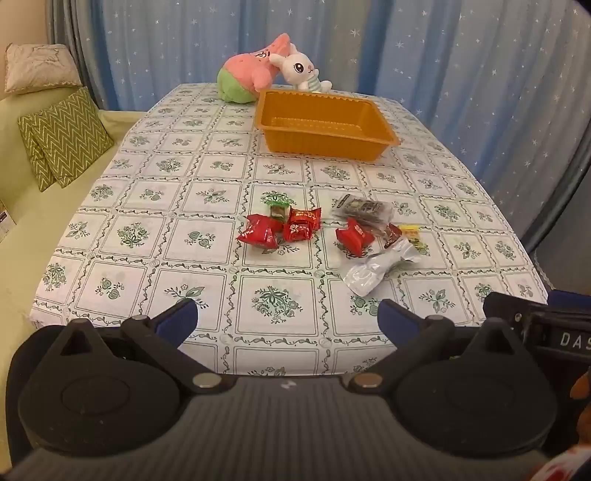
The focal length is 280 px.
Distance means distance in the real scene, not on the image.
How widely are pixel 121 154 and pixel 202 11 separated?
77.1 cm

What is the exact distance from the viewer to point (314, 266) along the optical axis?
335 mm

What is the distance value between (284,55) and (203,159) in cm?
41.2

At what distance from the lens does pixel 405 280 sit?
32.8 centimetres

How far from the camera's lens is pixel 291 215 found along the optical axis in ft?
1.23

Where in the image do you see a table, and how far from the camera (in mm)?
(148, 222), 358 mm

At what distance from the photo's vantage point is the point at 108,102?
1.13m

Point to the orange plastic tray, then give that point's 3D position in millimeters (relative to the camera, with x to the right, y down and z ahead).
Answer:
(377,143), at (165, -168, 471)

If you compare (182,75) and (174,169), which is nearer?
(174,169)

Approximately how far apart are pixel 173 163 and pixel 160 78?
90.2 centimetres

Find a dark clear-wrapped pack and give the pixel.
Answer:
[364, 209]

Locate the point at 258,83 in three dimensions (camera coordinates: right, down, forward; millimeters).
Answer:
(-72, -365, 598)

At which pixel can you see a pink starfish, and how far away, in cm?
(251,70), 60.6 cm

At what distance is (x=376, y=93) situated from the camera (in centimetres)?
92.4

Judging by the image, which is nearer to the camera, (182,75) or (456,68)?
(456,68)

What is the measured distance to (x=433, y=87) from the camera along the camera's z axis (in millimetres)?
860

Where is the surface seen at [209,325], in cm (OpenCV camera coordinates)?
(-8.1, 9.4, 26.7)

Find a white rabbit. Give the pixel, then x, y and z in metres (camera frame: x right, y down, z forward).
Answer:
(301, 69), at (0.036, -0.440, 0.642)

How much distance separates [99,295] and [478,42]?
1259mm

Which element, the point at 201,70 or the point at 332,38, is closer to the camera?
the point at 332,38

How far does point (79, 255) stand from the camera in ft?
0.99

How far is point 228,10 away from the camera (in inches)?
30.85
